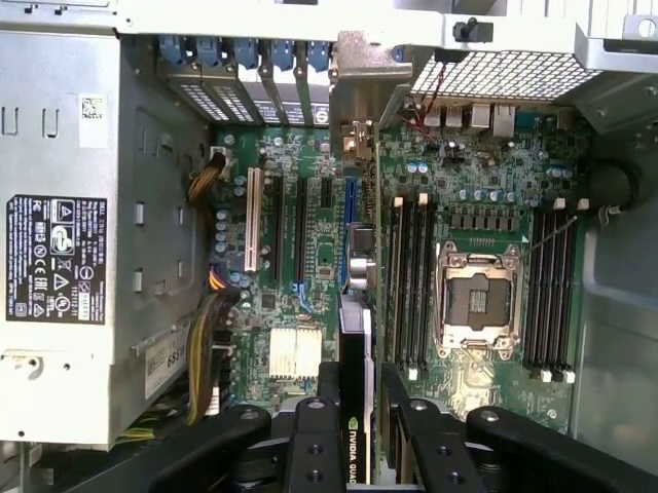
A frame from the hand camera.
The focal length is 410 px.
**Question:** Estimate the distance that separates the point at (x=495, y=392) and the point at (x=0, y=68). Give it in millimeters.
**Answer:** 409 mm

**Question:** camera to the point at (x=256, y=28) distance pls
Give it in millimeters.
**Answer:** 195 mm

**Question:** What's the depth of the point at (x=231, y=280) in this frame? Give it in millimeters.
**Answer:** 345 mm

